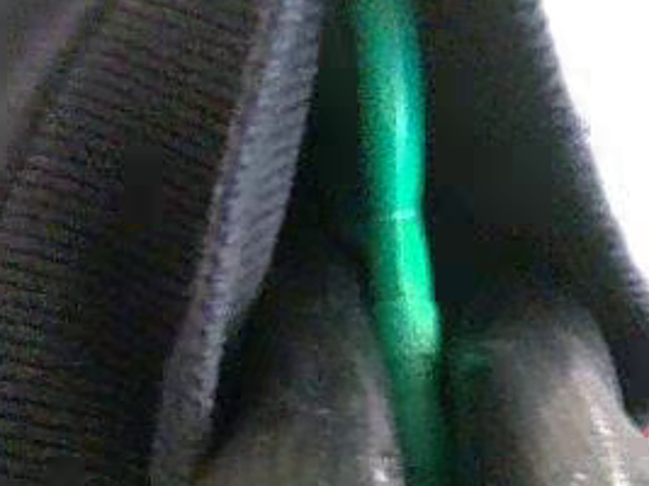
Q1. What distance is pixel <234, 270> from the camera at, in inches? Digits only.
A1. 2.7

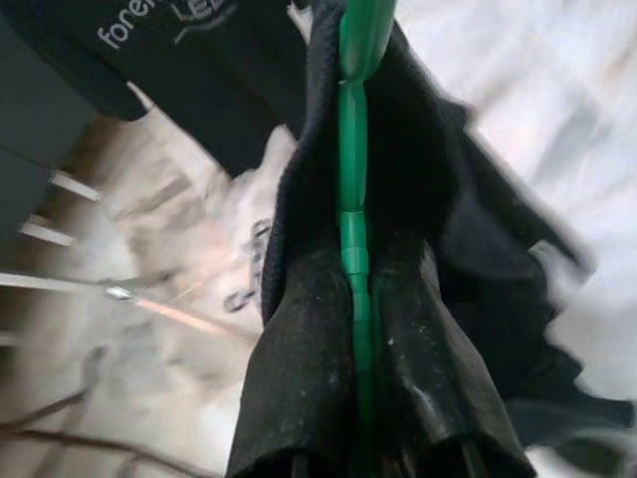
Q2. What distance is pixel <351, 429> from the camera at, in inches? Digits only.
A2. 2.2

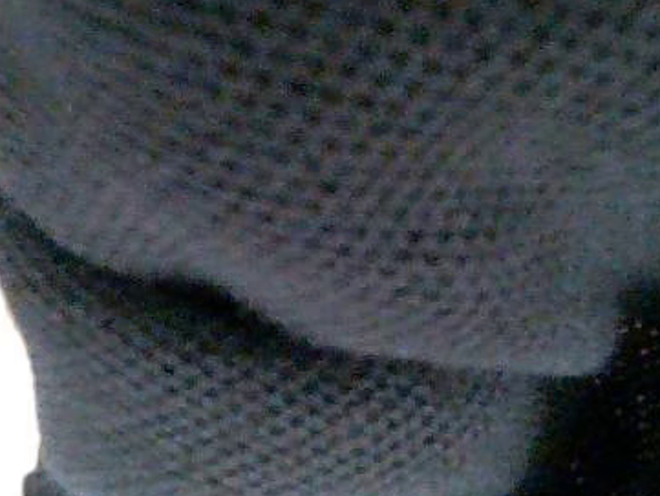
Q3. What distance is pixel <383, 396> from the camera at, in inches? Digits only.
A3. 2.3

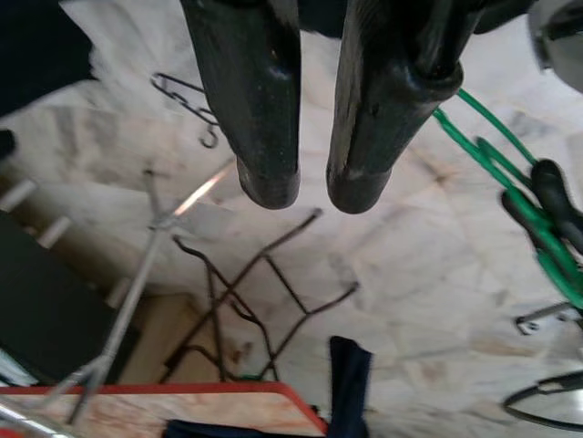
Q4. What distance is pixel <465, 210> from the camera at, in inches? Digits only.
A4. 45.1

